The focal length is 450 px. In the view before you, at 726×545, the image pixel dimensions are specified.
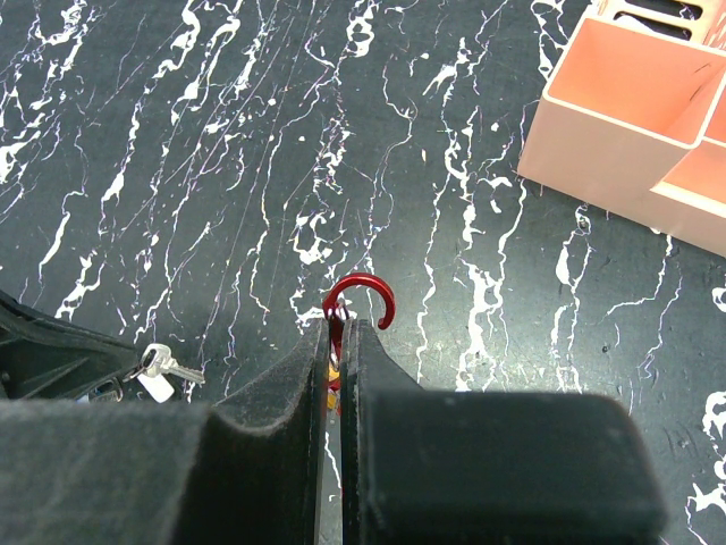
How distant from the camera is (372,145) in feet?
1.175

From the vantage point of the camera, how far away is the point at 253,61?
1.314 feet

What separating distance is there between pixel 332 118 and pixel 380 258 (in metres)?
0.130

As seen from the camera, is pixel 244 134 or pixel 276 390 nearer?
pixel 276 390

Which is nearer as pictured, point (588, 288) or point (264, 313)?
point (588, 288)

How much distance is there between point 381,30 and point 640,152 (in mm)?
247

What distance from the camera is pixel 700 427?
27.0cm

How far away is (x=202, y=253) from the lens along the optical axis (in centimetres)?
35.4

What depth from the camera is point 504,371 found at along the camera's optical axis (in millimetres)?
296

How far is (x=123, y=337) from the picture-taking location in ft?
1.126

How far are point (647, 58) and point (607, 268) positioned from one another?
0.131 meters

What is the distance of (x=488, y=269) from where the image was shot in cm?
31.6

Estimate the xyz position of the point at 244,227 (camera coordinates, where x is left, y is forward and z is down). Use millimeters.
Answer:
(95, 354, -39)

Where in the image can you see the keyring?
(361, 281)

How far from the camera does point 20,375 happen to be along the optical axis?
0.258 m

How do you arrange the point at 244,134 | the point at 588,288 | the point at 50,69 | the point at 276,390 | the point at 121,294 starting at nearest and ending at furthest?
the point at 276,390
the point at 588,288
the point at 121,294
the point at 244,134
the point at 50,69

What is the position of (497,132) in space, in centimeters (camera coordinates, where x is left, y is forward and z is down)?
(-10.4, 34.5, -11.2)

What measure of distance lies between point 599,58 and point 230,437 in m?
0.323
